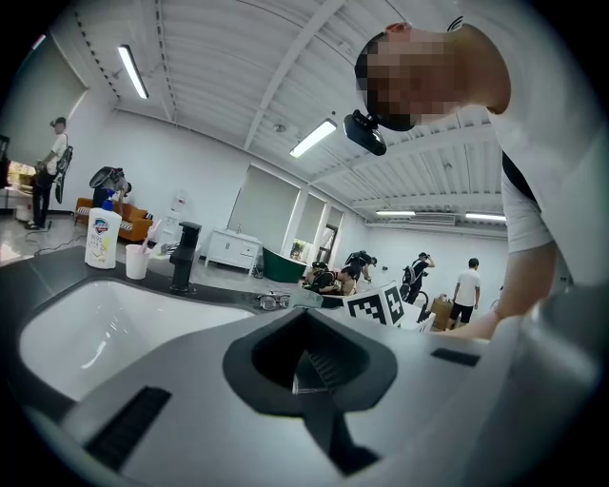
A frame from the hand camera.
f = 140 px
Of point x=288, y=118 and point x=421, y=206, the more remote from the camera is point x=421, y=206.
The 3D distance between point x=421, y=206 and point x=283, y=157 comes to 3.92 meters.
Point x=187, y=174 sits 2.46 meters from the camera.
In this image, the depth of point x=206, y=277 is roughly 2.08 meters.
